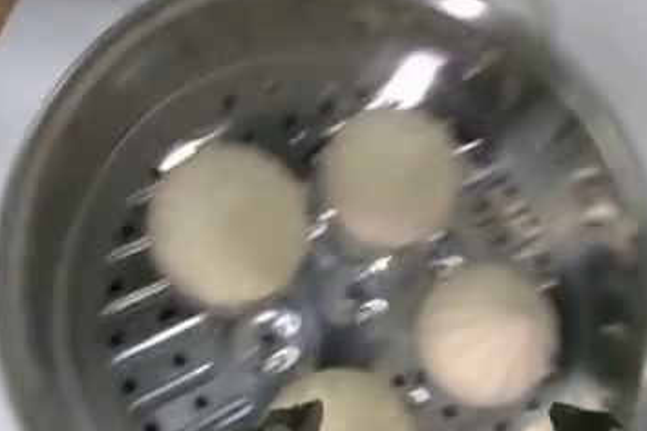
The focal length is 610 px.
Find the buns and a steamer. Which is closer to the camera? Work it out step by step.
Buns: at (390, 172), depth ≈ 30.1 cm
Steamer: at (41, 210), depth ≈ 23.3 cm
Compare the depths: 23.3 < 30.1
Closer to the camera: steamer
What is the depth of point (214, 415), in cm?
28.7
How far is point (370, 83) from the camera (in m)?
0.351
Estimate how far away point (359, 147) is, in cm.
30.3
